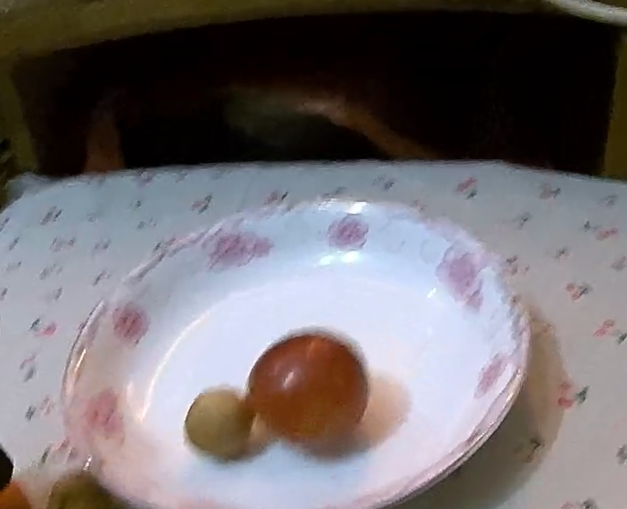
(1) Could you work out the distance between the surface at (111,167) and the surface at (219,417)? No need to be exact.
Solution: 32 centimeters
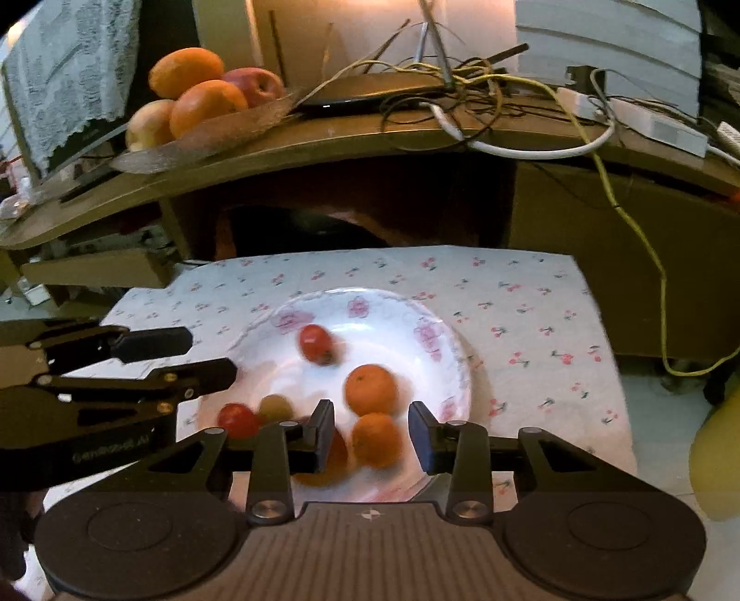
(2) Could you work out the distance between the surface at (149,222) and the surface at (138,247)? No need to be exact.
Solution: 5 centimeters
